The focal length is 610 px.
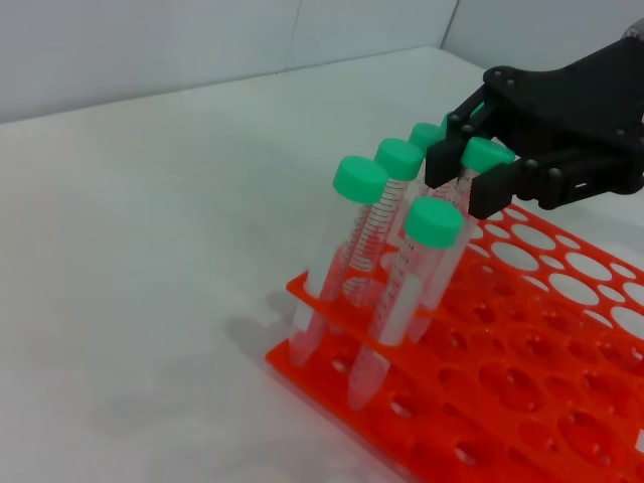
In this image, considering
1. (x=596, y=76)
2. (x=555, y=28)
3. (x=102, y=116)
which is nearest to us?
(x=596, y=76)

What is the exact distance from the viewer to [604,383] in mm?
301

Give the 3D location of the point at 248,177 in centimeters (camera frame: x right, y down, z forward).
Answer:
(-5.0, -5.0, 45.8)

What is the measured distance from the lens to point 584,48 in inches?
32.08

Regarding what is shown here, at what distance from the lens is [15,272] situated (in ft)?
1.034

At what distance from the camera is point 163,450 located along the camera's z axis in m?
0.255

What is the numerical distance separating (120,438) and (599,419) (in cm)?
20.6

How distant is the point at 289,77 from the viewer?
0.656m

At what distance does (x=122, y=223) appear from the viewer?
0.371 m

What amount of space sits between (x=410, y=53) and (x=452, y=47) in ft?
0.293

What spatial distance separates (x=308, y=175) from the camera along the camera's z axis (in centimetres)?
48.7

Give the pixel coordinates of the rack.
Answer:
(523, 404)

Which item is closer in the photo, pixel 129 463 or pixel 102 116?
pixel 129 463

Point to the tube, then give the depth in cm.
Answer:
(483, 153), 27.8 cm

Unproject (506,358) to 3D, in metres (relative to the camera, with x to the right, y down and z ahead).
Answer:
(0.089, 0.054, 0.288)

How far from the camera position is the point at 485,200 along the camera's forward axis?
261mm

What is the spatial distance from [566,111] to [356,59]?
0.530 m

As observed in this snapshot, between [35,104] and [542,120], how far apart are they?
1.120 ft
